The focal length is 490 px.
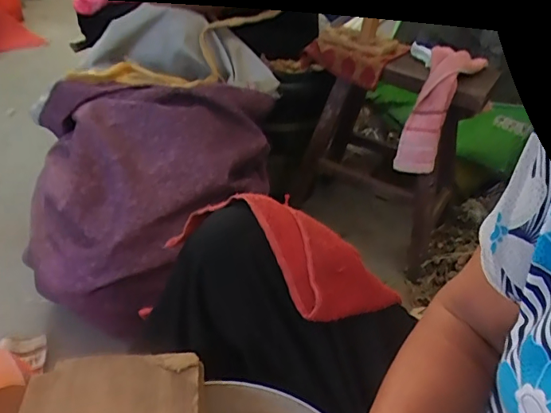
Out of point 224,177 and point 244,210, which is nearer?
point 244,210

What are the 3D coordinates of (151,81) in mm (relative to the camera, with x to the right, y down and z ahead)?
(-204, -206, 806)

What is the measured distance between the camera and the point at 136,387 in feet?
1.50

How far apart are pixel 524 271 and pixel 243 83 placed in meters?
0.78

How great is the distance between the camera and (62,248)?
2.297ft

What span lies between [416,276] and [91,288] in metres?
0.66

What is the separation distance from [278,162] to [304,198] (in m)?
0.17

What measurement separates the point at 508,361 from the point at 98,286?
0.55 meters

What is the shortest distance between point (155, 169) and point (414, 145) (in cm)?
46.7

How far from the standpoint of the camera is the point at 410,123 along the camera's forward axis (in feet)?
2.95

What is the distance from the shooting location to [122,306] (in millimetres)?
696

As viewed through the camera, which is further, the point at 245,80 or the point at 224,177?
the point at 245,80

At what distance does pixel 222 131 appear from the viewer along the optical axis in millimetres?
782

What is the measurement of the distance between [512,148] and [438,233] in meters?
0.30

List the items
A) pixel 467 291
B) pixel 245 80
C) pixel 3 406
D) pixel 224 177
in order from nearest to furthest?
pixel 467 291
pixel 3 406
pixel 224 177
pixel 245 80

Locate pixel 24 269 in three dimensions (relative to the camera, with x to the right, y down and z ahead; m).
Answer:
(-0.527, 0.132, 1.027)

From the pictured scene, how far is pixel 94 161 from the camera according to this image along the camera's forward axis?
68.5cm

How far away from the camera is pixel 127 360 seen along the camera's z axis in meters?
0.48

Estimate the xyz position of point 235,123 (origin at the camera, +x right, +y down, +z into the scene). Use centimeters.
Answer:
(-6.7, -13.8, 81.2)

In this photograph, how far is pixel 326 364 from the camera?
496 mm

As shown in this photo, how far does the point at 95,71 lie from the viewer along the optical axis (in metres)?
0.81

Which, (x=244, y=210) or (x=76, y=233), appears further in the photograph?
(x=76, y=233)

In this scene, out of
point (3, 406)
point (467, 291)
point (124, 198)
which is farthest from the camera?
point (124, 198)
